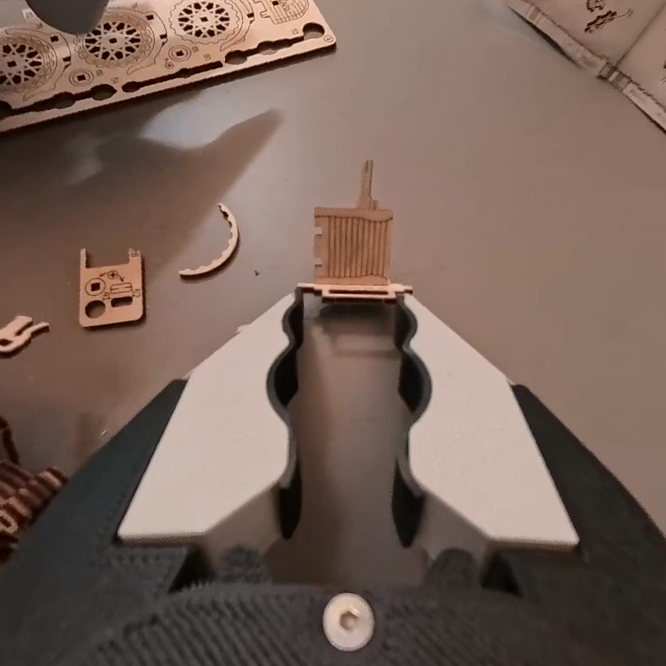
Out of the surface at x=24, y=493 and the surface at x=427, y=127, closest to the camera is the surface at x=24, y=493.
The surface at x=649, y=421 appears at a camera distance of 15 cm.
From where the picture was taken, the surface at x=221, y=428 is about 8 cm away.
Out of the surface at x=540, y=365 and the surface at x=86, y=528, closest to the camera is the surface at x=86, y=528.
The distance between the lens and the surface at x=567, y=308 is 17 cm.
